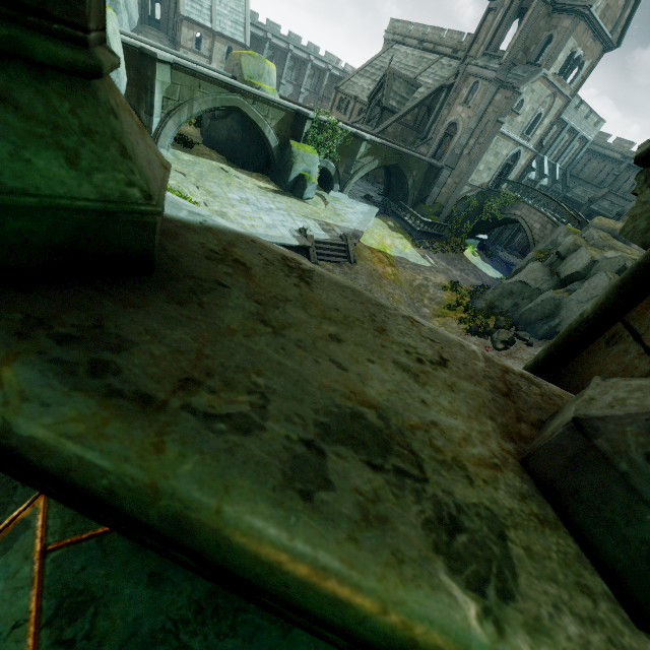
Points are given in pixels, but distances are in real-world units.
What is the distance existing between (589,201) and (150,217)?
172 feet

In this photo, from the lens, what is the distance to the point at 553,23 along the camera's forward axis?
2580cm

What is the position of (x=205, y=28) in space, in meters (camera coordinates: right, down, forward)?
(-15.02, -37.26, 40.91)

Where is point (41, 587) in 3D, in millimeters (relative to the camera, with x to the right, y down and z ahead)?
(-600, 555, 687)

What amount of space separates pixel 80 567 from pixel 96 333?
0.62 m

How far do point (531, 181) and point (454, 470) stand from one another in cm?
4674

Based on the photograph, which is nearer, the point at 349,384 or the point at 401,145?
the point at 349,384

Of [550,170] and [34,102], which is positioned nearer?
[34,102]

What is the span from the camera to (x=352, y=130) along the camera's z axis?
24750mm

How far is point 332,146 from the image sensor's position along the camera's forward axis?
24875 mm

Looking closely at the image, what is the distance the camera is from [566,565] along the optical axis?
1.61 feet

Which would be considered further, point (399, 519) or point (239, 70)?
point (239, 70)

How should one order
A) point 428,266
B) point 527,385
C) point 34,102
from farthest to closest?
1. point 428,266
2. point 527,385
3. point 34,102

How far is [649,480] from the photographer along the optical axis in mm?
465

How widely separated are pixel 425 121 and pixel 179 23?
32.4 meters

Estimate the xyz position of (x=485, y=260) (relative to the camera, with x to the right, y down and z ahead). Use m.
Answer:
(17.80, -7.13, 35.94)

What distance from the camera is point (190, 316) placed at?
59cm

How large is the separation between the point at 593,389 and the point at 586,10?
37834 mm

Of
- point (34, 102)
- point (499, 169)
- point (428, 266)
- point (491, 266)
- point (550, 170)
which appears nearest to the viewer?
point (34, 102)

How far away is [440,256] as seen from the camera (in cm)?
2980

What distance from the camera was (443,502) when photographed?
0.49 meters

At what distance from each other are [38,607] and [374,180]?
42064 millimetres

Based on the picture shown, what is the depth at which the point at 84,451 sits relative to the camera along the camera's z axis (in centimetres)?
38
